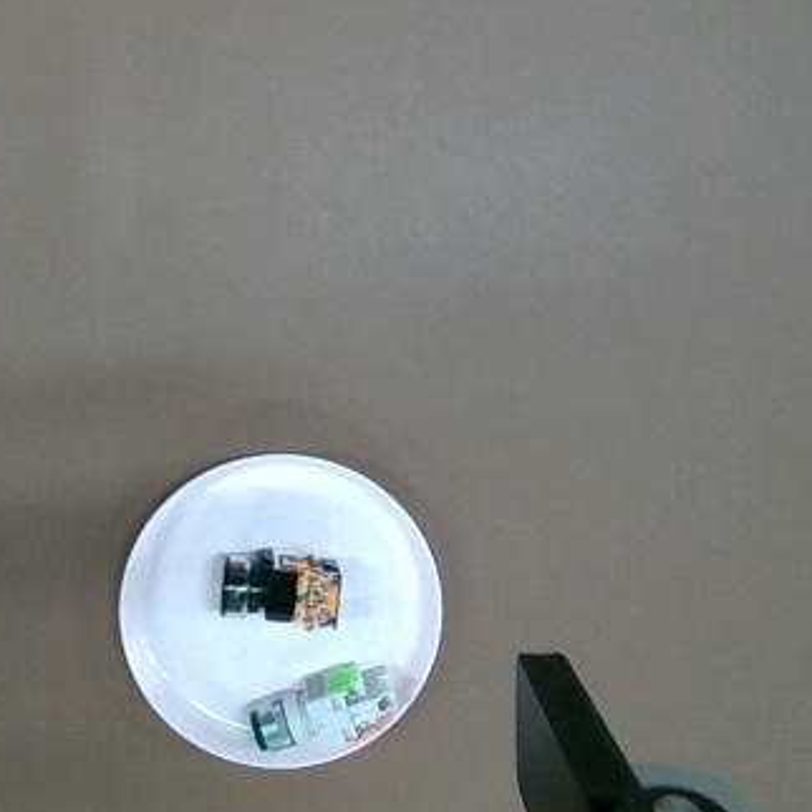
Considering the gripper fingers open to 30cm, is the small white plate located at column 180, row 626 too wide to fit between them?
No.
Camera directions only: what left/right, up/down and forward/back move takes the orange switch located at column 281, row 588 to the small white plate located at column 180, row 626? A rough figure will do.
6cm to the left; 3cm down; 2cm forward.
